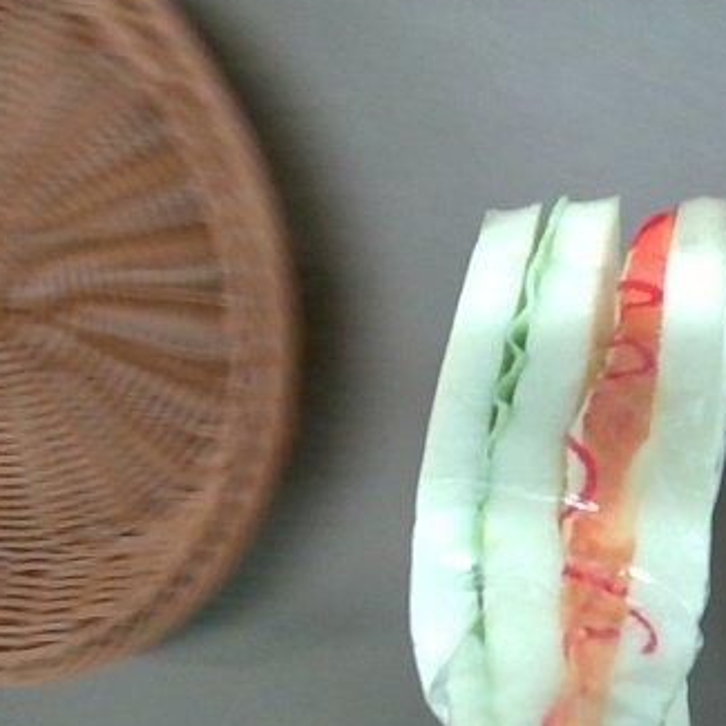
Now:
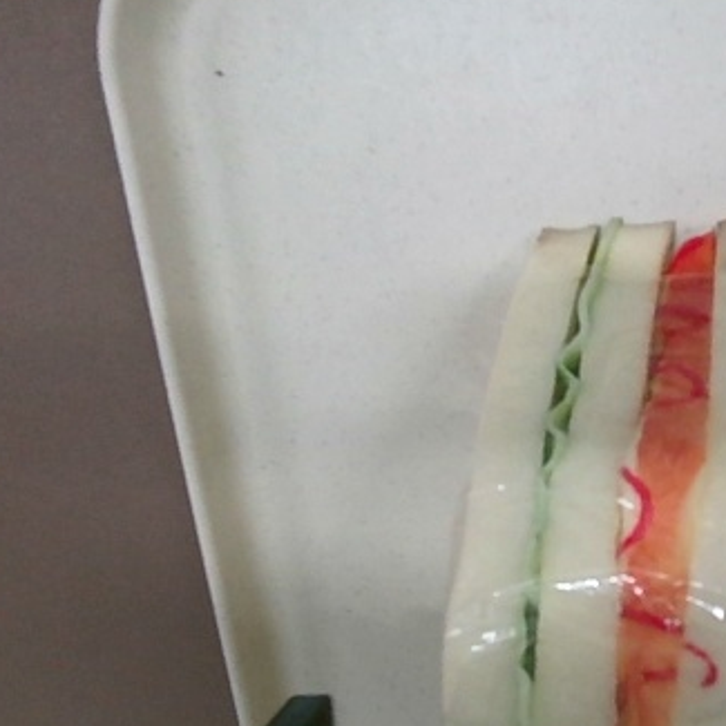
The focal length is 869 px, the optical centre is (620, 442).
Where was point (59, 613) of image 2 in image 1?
hidden
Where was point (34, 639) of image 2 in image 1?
hidden
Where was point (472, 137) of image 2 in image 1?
out of view
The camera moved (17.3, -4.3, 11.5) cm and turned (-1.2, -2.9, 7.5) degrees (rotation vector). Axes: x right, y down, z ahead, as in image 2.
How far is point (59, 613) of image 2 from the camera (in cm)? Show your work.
Match in image 1: hidden, so can't triangulate
Depth ≈ 21.9 cm
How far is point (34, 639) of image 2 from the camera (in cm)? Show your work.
Match in image 1: hidden, so can't triangulate
Depth ≈ 22.3 cm
